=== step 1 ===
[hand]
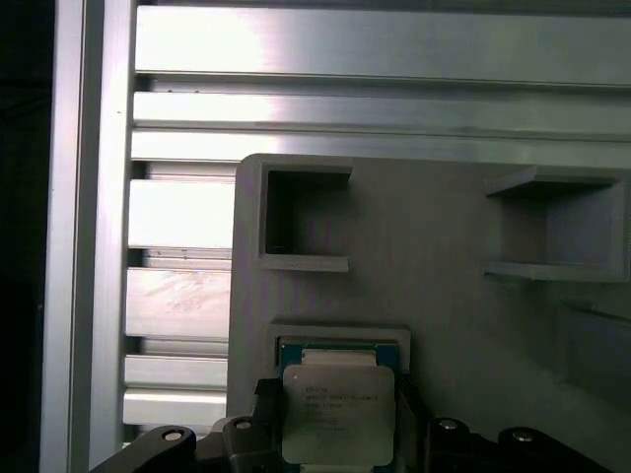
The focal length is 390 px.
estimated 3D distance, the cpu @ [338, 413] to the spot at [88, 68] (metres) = 0.185
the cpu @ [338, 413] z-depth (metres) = 0.146
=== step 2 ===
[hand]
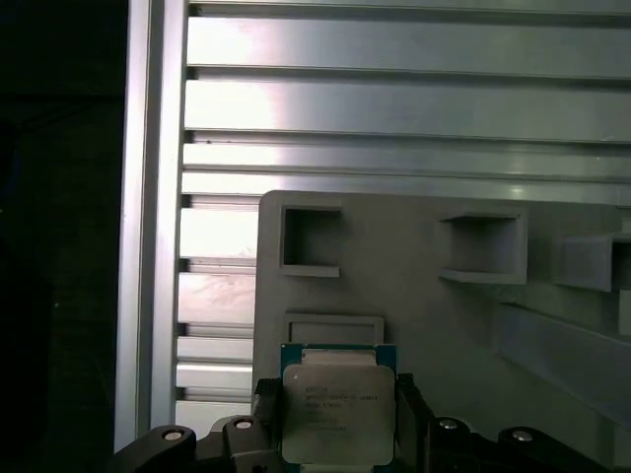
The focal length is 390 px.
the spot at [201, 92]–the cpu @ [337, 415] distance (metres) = 0.201
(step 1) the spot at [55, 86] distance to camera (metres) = 0.177
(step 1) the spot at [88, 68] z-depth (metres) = 0.177
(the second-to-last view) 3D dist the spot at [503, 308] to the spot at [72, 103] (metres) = 0.212
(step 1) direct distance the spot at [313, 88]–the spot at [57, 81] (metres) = 0.116
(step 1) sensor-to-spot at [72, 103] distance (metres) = 0.176
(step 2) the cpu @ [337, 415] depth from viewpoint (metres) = 0.147
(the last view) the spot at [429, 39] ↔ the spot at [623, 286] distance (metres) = 0.181
